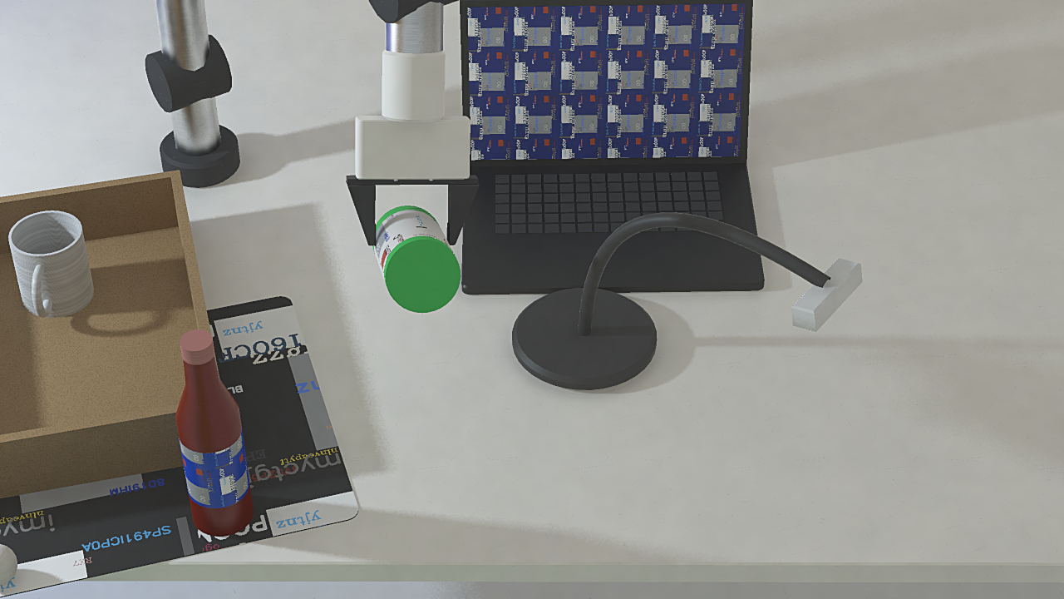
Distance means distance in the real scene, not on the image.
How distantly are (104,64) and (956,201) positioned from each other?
1093 mm

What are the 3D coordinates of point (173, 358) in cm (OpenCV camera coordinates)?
(-38.6, 6.4, 217.5)

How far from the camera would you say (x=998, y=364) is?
2164mm

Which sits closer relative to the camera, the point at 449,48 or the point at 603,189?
the point at 603,189

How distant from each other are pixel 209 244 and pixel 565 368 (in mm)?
470

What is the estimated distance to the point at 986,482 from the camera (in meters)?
2.031

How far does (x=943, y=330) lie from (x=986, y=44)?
578 mm

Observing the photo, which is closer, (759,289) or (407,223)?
(407,223)

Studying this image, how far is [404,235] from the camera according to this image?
73.85 inches

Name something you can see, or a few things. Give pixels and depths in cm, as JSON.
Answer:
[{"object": "bottle", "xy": [416, 259], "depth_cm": 185.2}, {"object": "laptop", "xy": [606, 142], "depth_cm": 240.7}]

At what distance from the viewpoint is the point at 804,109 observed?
2.524 metres

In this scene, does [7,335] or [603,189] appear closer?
[7,335]

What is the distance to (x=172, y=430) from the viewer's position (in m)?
2.022

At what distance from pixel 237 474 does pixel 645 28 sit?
753 mm

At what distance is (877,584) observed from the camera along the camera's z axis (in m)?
2.795

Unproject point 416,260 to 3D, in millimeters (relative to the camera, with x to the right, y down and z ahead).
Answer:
(-105, -35, 1852)

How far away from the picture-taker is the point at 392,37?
189.1 cm

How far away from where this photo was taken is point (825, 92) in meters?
2.551
